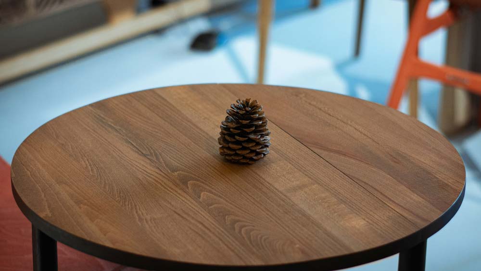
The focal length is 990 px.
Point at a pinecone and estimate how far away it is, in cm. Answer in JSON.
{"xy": [244, 133], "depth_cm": 153.2}
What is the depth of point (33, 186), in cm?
148.2
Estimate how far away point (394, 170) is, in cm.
152.8
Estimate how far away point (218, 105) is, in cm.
167.9
